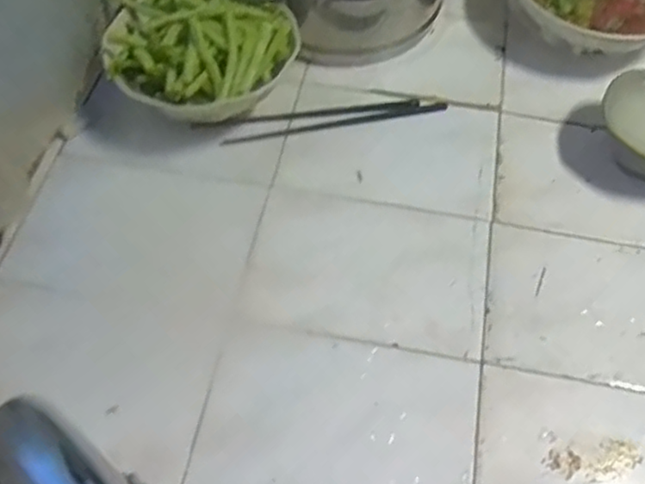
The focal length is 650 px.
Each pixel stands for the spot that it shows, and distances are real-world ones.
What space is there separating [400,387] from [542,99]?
37.9 cm

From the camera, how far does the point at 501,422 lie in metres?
0.535

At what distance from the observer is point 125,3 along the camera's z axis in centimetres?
68.7

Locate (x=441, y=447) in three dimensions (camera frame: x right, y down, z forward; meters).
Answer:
(0.097, 0.167, 0.524)

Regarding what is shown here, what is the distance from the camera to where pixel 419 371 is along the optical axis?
55.4 cm

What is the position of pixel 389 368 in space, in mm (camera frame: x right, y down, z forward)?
(58, 108, 556)

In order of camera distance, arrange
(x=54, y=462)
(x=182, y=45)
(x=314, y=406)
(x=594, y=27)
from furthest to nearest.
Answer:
(x=594, y=27) > (x=182, y=45) > (x=314, y=406) > (x=54, y=462)

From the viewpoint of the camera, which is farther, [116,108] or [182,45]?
[116,108]

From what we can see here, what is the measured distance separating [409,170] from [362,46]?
173 millimetres

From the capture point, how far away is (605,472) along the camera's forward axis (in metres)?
0.515

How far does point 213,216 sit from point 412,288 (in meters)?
0.207

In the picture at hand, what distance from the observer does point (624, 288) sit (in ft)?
1.958

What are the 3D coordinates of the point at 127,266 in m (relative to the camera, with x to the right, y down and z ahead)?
(-0.185, 0.023, 0.628)

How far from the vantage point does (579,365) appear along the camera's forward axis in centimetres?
56.2

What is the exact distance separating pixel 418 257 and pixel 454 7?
0.361 metres

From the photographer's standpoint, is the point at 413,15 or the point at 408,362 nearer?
the point at 408,362

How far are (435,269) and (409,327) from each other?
65 millimetres

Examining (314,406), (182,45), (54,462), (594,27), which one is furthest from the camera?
(594,27)

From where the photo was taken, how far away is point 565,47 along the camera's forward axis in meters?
0.715

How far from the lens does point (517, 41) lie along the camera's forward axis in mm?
741

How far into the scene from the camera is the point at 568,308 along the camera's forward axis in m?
0.589

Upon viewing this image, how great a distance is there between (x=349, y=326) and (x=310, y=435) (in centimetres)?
10.0

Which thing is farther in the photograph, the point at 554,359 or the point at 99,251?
the point at 99,251
